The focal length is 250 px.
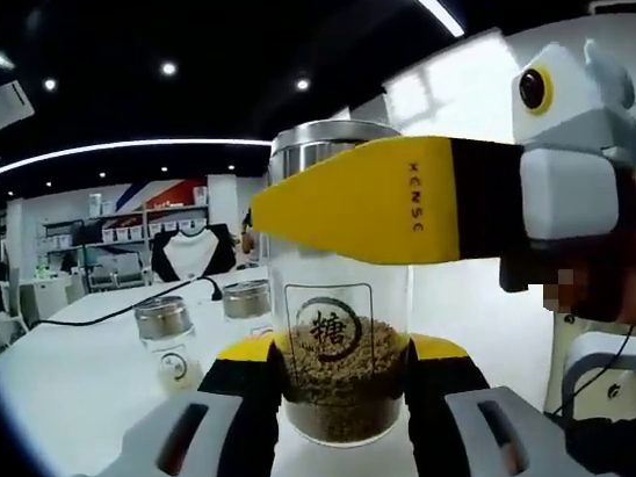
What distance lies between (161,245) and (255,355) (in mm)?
1241

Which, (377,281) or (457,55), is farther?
(457,55)

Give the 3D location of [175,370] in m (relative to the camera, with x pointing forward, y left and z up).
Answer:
(0.128, 0.099, -0.089)

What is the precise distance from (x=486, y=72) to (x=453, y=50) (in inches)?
17.85

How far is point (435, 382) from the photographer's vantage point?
66 millimetres

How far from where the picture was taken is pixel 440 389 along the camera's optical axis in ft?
0.202

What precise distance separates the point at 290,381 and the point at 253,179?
531.0cm

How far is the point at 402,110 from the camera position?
2.321 meters

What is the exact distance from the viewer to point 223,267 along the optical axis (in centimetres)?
111.0

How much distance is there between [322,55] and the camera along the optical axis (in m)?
2.119

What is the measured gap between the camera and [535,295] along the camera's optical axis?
0.705 feet

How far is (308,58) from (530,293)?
2845mm

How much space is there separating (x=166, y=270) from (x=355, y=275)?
47.96 inches

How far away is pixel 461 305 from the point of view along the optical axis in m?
0.269

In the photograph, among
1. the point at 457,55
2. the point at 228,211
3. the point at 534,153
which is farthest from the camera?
the point at 228,211

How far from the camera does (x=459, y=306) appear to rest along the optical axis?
268 mm

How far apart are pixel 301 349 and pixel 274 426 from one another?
0.133 ft

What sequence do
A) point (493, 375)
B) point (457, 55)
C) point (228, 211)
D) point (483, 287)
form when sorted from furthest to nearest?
1. point (228, 211)
2. point (457, 55)
3. point (483, 287)
4. point (493, 375)

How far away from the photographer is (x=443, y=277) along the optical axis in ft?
1.413

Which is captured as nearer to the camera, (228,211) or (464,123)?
(464,123)

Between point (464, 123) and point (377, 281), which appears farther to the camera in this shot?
point (464, 123)

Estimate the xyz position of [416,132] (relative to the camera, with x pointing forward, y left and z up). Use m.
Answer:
(2.248, -1.007, 1.112)

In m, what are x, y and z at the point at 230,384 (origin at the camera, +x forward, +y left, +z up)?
(0.069, 0.031, -0.049)
